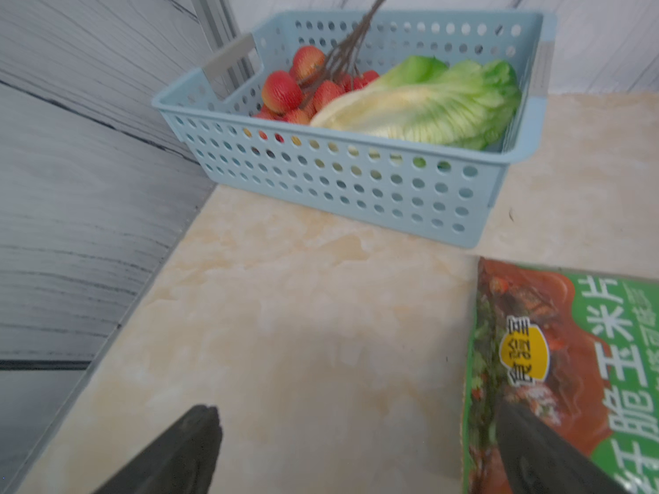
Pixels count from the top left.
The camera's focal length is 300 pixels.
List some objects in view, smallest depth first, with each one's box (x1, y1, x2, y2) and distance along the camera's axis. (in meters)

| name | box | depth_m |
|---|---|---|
| blue plastic basket | [152, 10, 556, 247] | 0.186 |
| green lettuce | [311, 57, 522, 150] | 0.211 |
| red fruit | [284, 109, 310, 125] | 0.271 |
| red fruit | [313, 80, 344, 112] | 0.273 |
| red fruit | [262, 71, 303, 114] | 0.280 |
| red fruit | [290, 46, 325, 82] | 0.290 |

